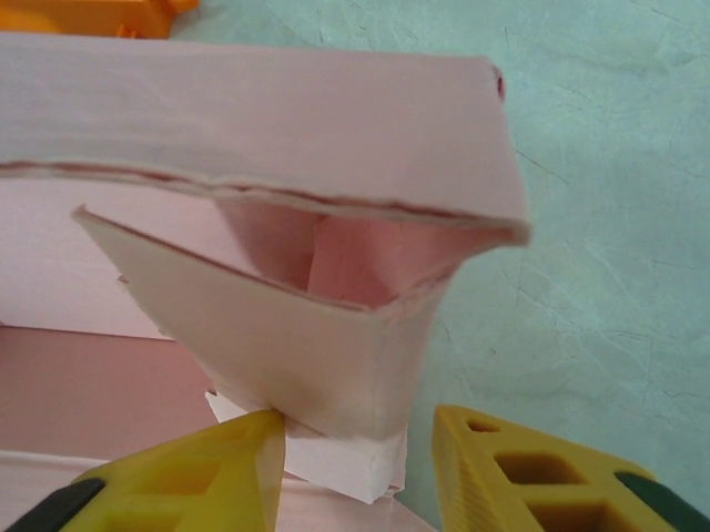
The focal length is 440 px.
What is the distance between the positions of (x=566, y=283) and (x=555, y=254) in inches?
0.42

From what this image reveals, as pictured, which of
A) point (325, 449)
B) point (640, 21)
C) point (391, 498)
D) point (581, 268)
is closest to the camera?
point (325, 449)

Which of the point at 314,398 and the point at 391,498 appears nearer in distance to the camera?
the point at 314,398

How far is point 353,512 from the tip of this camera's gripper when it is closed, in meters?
0.05

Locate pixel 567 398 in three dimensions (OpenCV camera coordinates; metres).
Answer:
(0.069, 0.042, 0.137)

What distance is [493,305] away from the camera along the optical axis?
0.15 m

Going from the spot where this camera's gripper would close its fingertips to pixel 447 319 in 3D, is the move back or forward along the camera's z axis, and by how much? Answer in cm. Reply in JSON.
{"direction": "forward", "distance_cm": 5.3}

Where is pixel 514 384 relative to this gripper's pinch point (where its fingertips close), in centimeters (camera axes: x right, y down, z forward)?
(5.1, 0.2, 4.6)

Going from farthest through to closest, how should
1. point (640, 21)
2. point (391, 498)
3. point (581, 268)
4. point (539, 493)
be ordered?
point (640, 21)
point (581, 268)
point (391, 498)
point (539, 493)

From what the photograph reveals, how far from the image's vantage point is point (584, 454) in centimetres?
6.7

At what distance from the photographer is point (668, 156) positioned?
0.525ft

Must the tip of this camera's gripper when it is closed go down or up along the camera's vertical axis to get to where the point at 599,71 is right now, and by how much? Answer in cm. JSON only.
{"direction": "up", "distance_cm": 11.3}

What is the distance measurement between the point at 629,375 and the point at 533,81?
0.12 m

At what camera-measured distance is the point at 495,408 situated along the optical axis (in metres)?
0.14

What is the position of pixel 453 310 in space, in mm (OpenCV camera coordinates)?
(35, 15, 147)

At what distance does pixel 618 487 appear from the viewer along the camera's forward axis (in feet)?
0.19

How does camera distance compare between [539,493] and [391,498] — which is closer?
[539,493]

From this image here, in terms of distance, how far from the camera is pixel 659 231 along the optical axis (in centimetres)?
15.2

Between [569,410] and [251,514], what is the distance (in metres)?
0.11

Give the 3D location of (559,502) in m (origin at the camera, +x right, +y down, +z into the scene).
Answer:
(0.028, 0.031, 0.058)

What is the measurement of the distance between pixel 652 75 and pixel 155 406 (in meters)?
0.22

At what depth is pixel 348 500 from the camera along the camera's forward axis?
0.13 meters

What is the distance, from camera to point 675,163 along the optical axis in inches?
6.27

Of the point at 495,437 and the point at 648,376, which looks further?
the point at 648,376

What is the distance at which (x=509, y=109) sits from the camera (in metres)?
0.17

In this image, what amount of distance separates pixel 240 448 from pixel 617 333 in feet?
0.42

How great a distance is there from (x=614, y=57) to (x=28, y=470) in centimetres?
26.3
